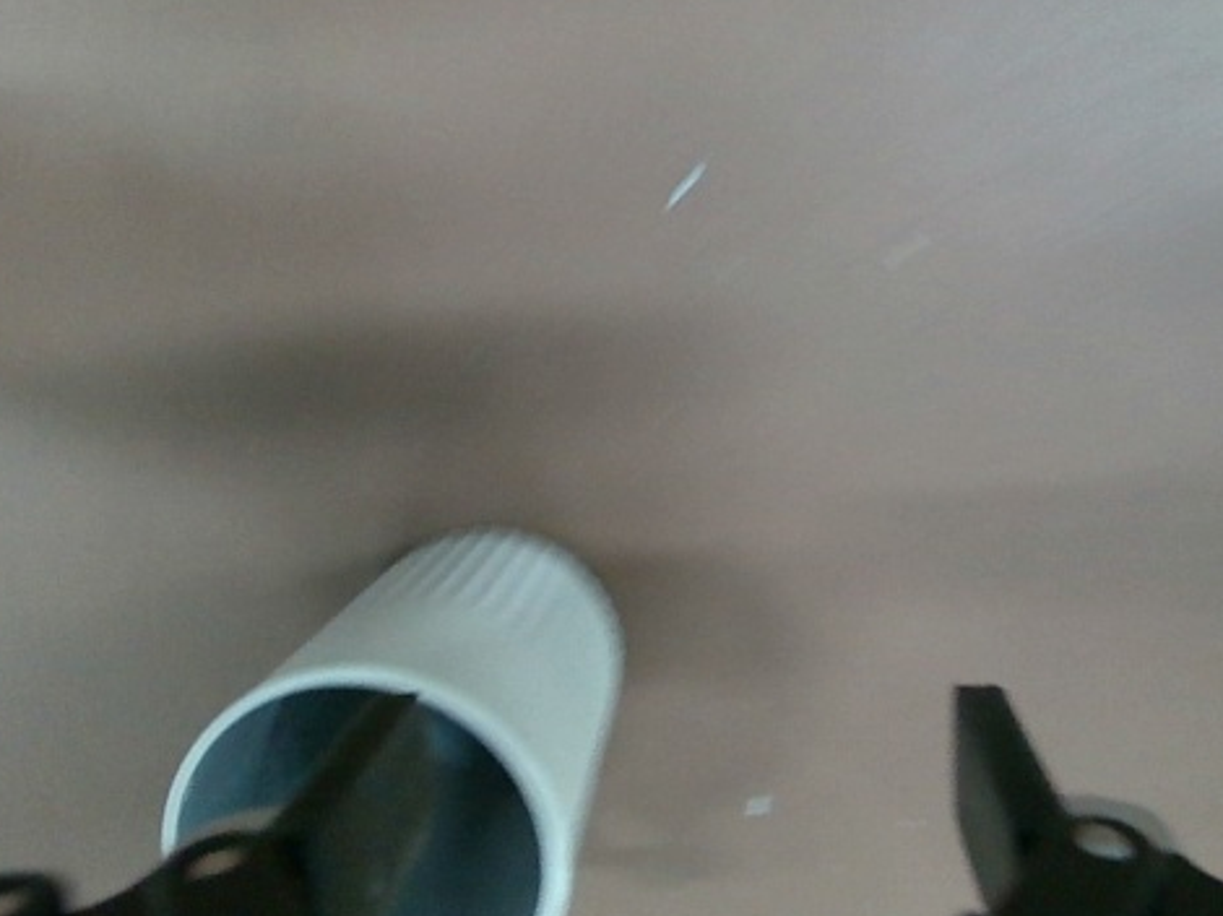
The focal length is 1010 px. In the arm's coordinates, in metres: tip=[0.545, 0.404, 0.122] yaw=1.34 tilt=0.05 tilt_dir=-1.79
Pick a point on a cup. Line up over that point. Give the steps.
Cup: pixel (480, 675)
Where the gripper would land: (738, 505)
Offset right in the picture ≈ -0.051 m
Offset up in the picture ≈ -0.015 m
Picture right, in the arm's axes = (cos(yaw), sin(yaw)) = (cos(1.34), sin(1.34)) = (0.229, 0.973)
Picture up, in the arm's axes = (-sin(yaw), cos(yaw)) = (-0.973, 0.229)
Move = offset right * picture right + offset up * picture up = -0.051 * (0.229, 0.973) + (-0.015) * (-0.973, 0.229) = (0.003, -0.053) m
New position = tip + move = (0.545, 0.404) + (0.003, -0.053) = (0.548, 0.351) m
Length of the move = sqrt(0.003^2 + (-0.053)^2) = 0.053 m
Lined up to begin with (within 0.02 m)? 0.053 >= 0.02, so no
